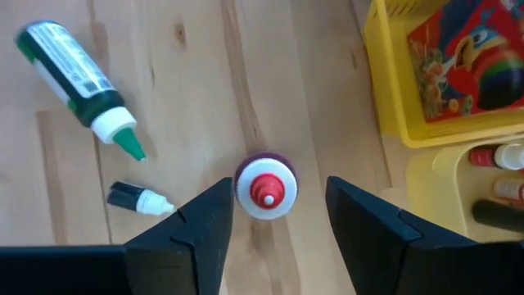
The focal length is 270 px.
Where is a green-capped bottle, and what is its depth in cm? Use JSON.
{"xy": [74, 76], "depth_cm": 18.2}
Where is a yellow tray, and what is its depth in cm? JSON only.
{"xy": [397, 15], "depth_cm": 20.7}
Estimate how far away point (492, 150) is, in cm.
19.1
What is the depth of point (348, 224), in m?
0.088
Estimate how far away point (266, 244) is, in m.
0.212
